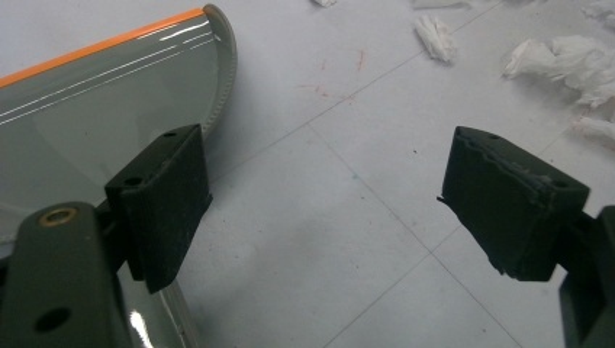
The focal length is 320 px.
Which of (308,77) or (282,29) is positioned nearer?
(308,77)

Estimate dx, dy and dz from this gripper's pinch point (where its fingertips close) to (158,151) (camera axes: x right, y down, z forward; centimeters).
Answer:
(-4.5, -0.1, -2.3)

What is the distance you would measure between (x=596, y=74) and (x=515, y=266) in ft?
0.580

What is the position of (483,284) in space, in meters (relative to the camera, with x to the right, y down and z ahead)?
(0.075, 0.047, 0.134)

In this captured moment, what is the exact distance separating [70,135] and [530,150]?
253mm

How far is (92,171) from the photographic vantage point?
0.543 feet

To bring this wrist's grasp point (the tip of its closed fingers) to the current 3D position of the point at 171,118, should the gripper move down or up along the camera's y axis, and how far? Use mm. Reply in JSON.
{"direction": "up", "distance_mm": 28}

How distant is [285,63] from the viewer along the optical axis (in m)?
0.202

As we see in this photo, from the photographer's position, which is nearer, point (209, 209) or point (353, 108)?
point (209, 209)

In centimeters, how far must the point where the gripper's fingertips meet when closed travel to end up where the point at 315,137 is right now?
6.8

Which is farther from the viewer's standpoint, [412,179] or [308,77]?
[308,77]

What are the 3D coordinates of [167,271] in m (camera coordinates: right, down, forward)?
(-0.035, 0.024, 0.078)

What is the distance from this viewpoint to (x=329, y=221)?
15.0cm

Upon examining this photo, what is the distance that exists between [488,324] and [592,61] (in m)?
0.169

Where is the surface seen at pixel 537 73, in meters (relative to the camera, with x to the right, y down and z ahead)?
(0.139, -0.061, 0.189)

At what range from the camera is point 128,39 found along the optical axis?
211mm

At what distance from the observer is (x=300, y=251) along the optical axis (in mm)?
143

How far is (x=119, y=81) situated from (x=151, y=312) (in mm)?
144

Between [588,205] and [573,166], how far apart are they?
22 millimetres

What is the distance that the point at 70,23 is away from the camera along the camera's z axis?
22.6cm

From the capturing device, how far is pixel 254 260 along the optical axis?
14.2cm

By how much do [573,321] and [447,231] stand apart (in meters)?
0.085

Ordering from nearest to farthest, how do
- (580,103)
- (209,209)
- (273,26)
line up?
1. (209,209)
2. (580,103)
3. (273,26)

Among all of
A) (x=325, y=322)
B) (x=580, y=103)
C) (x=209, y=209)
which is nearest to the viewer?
(x=325, y=322)

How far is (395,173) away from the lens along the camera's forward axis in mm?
161

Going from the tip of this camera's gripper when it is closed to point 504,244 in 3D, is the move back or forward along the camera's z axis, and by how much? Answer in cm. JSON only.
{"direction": "back", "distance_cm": 2.8}

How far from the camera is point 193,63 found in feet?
0.662
